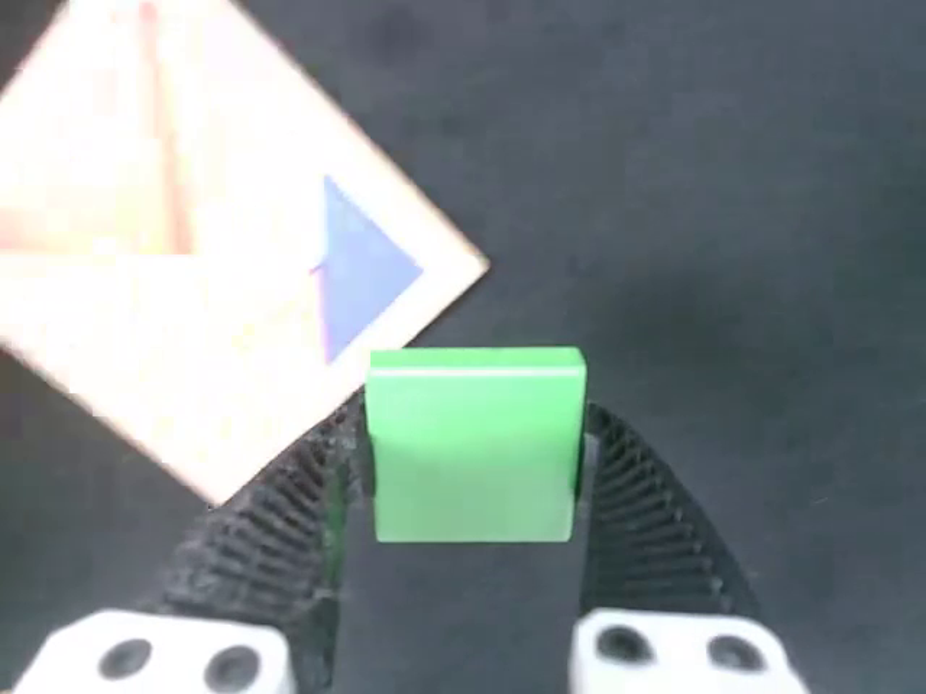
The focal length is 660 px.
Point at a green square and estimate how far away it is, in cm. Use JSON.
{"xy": [475, 441], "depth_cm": 12.4}
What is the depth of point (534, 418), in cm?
12.2
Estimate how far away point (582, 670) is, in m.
0.073
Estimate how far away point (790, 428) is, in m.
0.232
